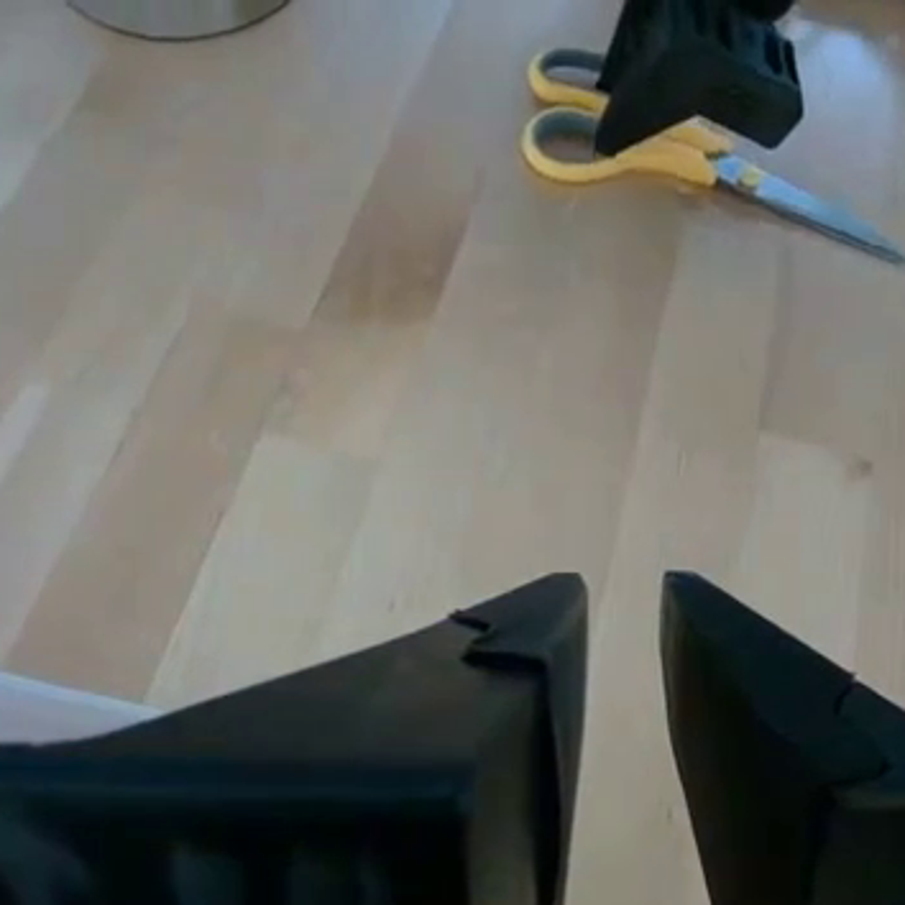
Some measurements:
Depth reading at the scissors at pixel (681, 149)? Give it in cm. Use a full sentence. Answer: The distance between the lens and the scissors at pixel (681, 149) is 38.6 centimeters.
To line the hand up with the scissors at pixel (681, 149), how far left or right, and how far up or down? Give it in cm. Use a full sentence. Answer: Centering the claw on the scissors at pixel (681, 149) means moving it 6.3 centimeters right and 6.4 centimeters up.
